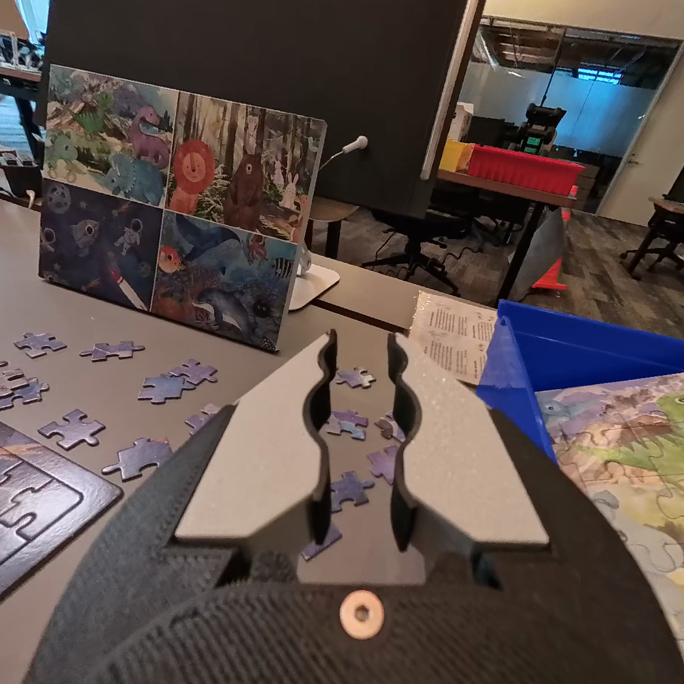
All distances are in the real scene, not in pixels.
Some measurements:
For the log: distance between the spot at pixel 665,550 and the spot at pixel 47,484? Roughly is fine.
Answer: approx. 37 cm
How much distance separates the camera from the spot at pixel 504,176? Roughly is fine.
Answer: approx. 143 cm
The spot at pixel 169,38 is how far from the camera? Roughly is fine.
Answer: approx. 40 cm
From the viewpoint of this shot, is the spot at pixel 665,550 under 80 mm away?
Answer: no
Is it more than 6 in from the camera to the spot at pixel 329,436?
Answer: yes
